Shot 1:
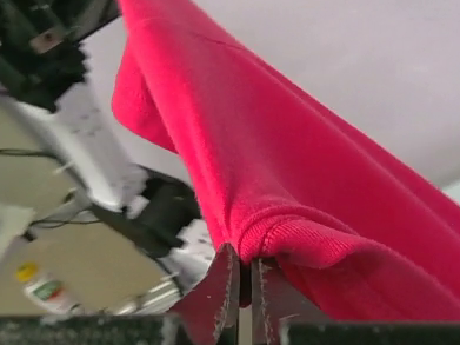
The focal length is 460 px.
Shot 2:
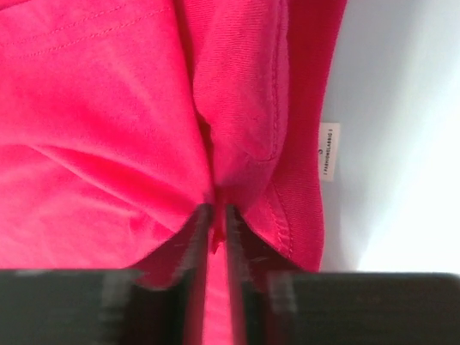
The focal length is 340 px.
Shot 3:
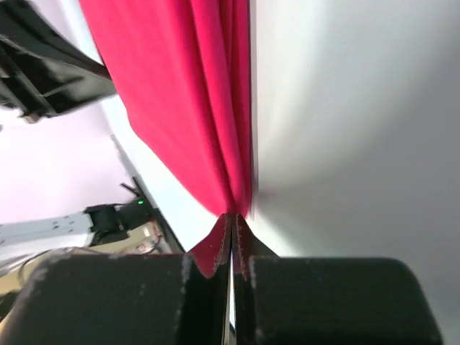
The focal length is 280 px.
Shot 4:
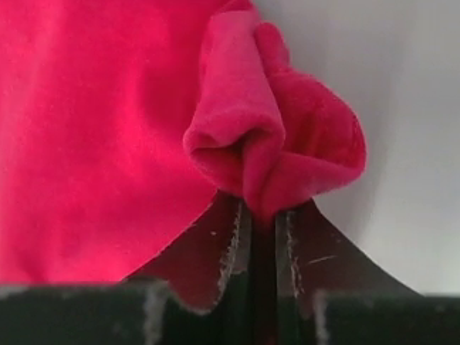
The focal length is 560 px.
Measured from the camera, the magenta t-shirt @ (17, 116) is 0.19 m away.
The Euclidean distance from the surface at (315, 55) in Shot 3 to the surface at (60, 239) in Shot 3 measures 0.60 m.
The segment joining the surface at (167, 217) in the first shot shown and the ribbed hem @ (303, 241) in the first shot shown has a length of 0.46 m.
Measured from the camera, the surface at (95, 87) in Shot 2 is 0.15 m away.
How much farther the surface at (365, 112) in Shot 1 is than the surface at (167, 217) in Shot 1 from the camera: 0.23 m.
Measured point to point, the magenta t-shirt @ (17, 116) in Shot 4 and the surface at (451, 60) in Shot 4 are 0.15 m apart.
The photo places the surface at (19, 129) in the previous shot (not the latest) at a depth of 0.73 m.
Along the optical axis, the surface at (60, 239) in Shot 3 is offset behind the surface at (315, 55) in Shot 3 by 0.45 m.
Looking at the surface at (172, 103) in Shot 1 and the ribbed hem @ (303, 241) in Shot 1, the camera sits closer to the ribbed hem @ (303, 241) in Shot 1.
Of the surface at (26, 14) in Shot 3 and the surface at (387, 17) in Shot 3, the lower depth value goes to the surface at (387, 17) in Shot 3.
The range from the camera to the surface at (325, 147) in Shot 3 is 0.12 m.
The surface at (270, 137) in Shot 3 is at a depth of 0.14 m.
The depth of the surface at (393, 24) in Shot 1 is 0.73 m.
